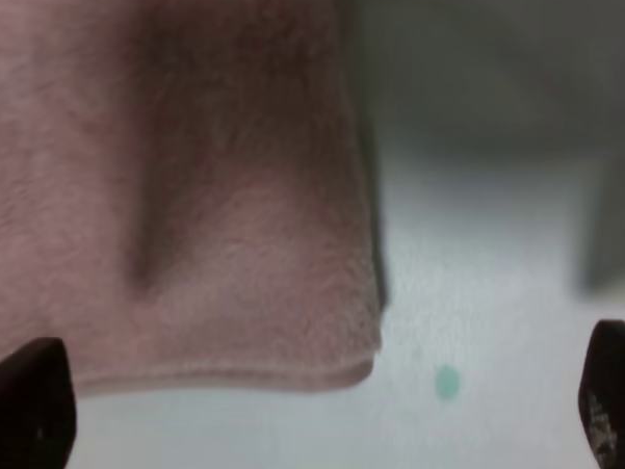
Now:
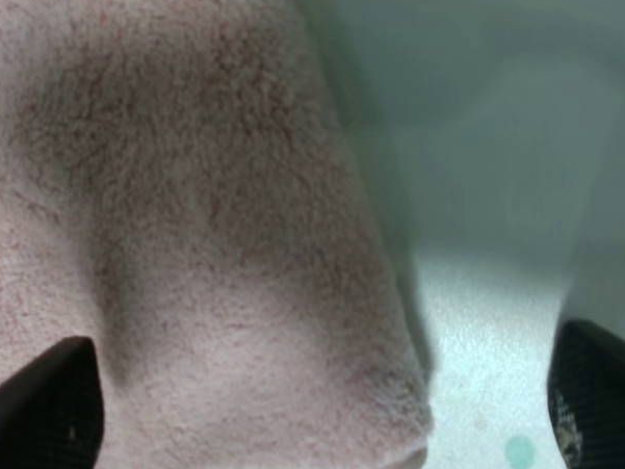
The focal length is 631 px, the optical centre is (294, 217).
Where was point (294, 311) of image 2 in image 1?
[284, 233]
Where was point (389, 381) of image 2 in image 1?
[353, 298]
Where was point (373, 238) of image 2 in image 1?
[359, 180]
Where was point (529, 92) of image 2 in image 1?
[500, 76]
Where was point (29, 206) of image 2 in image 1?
[70, 112]
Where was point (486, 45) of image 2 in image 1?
[473, 34]
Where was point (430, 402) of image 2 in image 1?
[380, 329]
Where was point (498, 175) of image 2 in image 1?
[466, 140]
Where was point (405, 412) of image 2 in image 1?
[361, 326]
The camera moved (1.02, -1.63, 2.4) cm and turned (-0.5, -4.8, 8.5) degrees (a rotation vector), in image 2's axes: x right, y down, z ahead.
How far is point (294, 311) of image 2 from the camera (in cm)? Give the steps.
Same point in image 1: (284, 233)
Lens distortion: small
Corrected for the turn = (284, 233) rotated by (0.5, 4.8, -8.5) degrees = (339, 225)
Shift in y = 225 − 311 = -86 px
Pixels from centre = 225 − 217 = 8 px
Depth = (focal length × move down − pixels from centre × move ahead) / shift = (631 × (-1.63) − 8 × 2.4) / (-86) = (-1028.53 − 19.2) / (-86) = -1047.73 / (-86) = 12.2 cm
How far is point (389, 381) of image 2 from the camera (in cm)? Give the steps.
Same point in image 1: (353, 298)
Lens distortion: small
Corrected for the turn = (353, 298) rotated by (0.5, 4.8, -8.5) degrees = (418, 280)
Shift in y = 280 − 381 = -101 px
Pixels from centre = 280 − 217 = 63 px
Depth = (focal length × move down − pixels from centre × move ahead) / shift = (631 × (-1.63) − 63 × 2.4) / (-101) = (-1028.53 − 151.2) / (-101) = -1179.73 / (-101) = 11.7 cm
